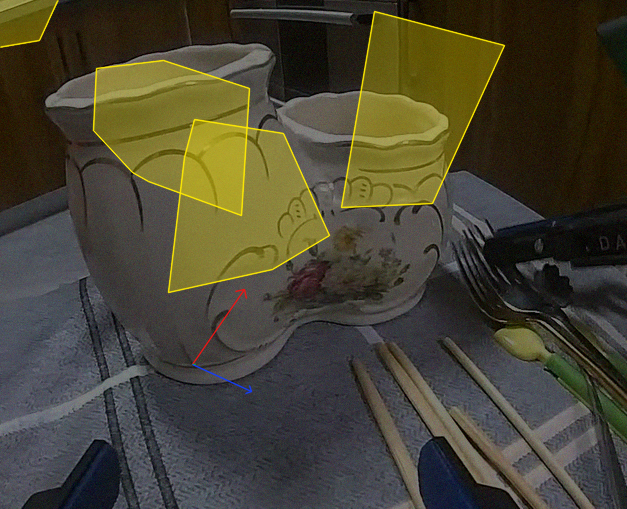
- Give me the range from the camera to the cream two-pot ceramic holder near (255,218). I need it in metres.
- The camera is 0.152 meters from the cream two-pot ceramic holder near (255,218).
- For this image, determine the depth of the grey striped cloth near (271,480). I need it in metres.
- 0.154 meters from the camera.
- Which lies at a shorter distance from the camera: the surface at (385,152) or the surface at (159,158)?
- Pretty sure it's the surface at (159,158).
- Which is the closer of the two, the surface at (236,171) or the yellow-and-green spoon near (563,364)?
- The surface at (236,171) sits closer.
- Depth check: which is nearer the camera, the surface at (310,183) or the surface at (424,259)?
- The nearer one is the surface at (310,183).
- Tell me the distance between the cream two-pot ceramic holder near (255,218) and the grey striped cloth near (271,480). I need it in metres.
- Approximately 0.097 meters.
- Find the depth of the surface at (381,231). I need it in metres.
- I'd say 0.184 meters.
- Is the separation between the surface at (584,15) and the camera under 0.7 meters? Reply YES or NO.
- YES
